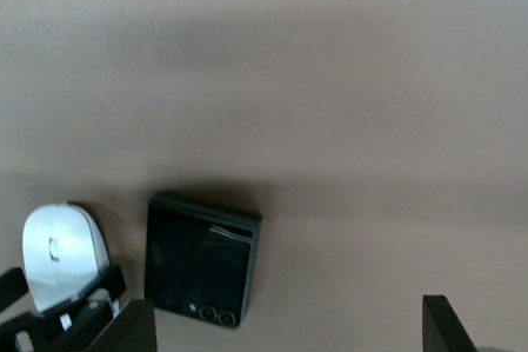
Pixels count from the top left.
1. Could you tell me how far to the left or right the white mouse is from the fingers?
15.9 cm to the left, roughly.
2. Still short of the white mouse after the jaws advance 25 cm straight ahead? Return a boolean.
false
